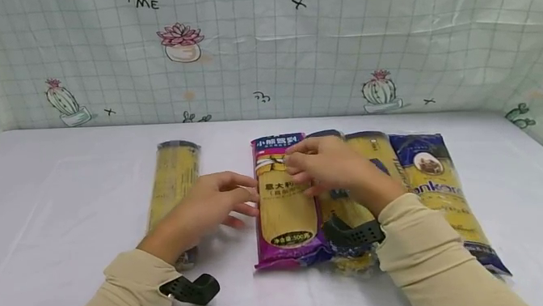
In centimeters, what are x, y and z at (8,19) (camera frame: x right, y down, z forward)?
(-46.2, -26.2, 60.0)

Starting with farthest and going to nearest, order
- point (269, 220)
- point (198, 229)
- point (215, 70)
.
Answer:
point (215, 70) > point (269, 220) > point (198, 229)

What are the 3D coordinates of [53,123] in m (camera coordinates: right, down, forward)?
(-0.454, -0.065, 0.756)

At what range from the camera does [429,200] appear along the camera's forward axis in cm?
60.8

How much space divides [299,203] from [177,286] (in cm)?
23.0

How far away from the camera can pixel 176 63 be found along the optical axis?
0.704 m

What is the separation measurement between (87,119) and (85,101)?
0.047 metres

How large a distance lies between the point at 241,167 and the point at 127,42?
12.59 inches

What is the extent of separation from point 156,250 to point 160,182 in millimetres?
204

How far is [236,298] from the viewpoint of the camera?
0.486 m

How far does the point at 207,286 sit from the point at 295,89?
46.4 cm

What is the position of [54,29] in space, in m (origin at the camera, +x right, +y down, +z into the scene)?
(-0.380, -0.244, 0.622)

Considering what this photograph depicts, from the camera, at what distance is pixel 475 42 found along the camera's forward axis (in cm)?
72.2

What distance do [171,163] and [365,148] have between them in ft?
1.042

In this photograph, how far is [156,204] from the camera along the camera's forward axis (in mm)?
566

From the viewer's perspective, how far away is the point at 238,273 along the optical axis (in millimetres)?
512

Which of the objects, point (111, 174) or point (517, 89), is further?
point (517, 89)

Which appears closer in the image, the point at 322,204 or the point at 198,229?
the point at 198,229

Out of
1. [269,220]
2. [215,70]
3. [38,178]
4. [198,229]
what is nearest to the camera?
[198,229]

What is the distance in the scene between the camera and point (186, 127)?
2.585 ft

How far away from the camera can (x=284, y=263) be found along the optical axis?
0.518 m

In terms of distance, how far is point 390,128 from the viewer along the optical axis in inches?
30.86

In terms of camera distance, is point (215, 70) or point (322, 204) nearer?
point (322, 204)
